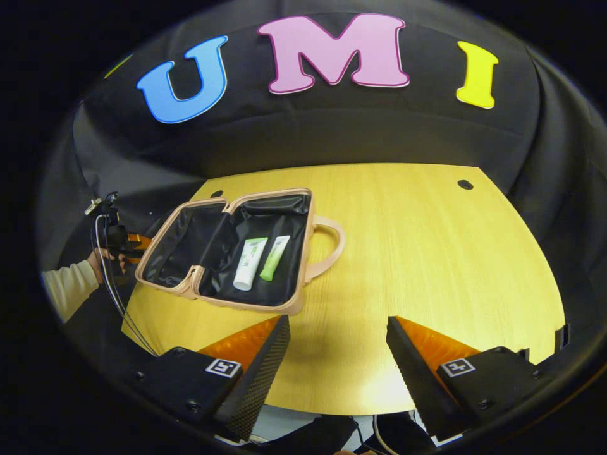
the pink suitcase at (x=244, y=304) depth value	32.1 cm
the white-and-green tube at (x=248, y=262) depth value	40.5 cm
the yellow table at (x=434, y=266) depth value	33.5 cm
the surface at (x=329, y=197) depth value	55.9 cm
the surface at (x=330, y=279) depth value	37.2 cm
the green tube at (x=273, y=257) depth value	40.9 cm
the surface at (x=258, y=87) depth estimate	40.1 cm
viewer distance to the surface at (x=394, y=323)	11.8 cm
